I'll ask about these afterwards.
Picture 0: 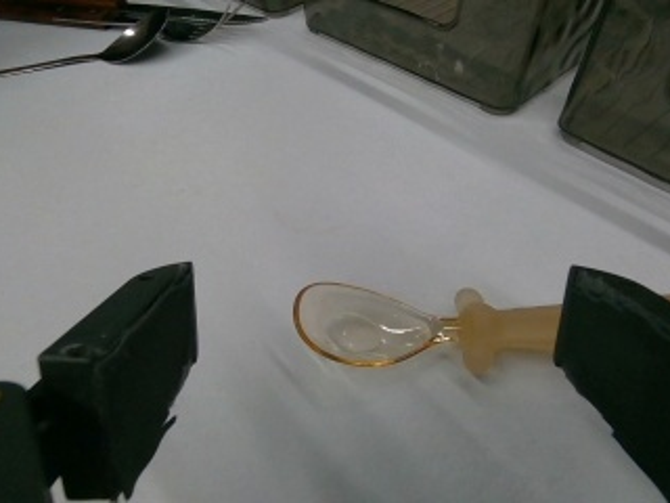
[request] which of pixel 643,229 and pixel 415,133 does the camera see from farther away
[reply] pixel 415,133
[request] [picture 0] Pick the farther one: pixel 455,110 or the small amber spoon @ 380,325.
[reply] pixel 455,110
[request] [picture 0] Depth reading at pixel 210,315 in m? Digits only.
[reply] 0.153
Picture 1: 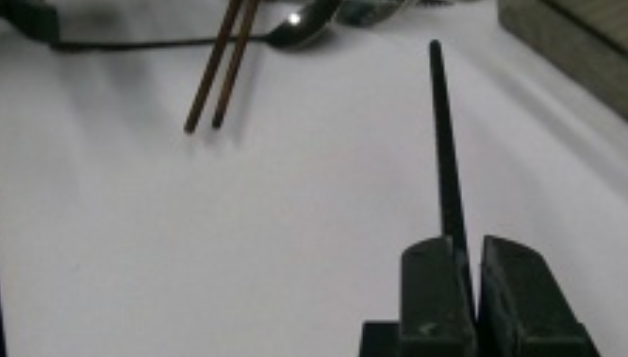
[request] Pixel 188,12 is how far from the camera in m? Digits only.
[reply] 0.405
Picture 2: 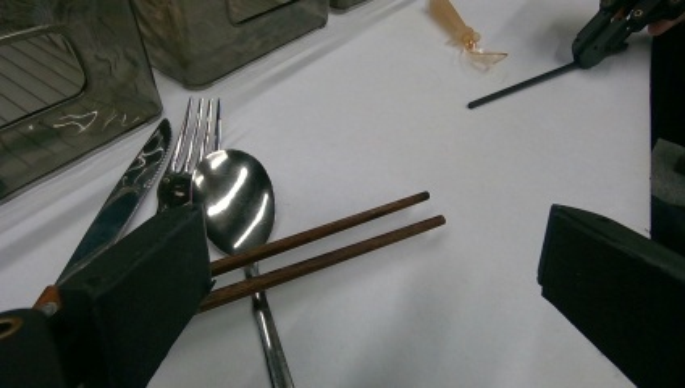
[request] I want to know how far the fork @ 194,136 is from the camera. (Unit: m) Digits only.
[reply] 0.195
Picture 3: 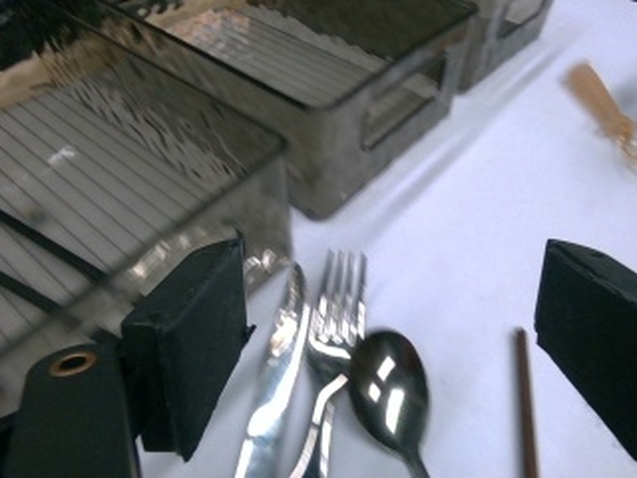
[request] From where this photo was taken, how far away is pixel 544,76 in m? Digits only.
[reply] 0.349
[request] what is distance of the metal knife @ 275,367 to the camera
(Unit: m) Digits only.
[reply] 0.196
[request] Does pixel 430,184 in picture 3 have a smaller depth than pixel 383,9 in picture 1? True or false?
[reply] true
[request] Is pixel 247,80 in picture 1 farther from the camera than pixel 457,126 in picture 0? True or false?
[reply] true
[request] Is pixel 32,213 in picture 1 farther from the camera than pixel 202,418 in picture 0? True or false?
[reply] true
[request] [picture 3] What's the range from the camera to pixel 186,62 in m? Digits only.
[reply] 0.235
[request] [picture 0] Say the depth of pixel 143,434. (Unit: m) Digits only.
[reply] 0.068
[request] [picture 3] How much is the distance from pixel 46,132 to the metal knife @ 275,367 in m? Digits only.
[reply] 0.233
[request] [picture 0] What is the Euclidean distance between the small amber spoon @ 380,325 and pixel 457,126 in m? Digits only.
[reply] 0.113
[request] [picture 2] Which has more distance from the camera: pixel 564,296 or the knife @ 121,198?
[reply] knife @ 121,198
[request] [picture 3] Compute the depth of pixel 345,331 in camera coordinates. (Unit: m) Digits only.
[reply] 0.208
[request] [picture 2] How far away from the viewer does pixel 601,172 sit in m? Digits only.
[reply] 0.221
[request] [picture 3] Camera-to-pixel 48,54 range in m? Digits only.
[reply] 0.307
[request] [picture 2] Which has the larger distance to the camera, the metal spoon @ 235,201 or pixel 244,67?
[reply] pixel 244,67
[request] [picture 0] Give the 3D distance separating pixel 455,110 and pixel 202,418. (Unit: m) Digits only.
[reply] 0.176
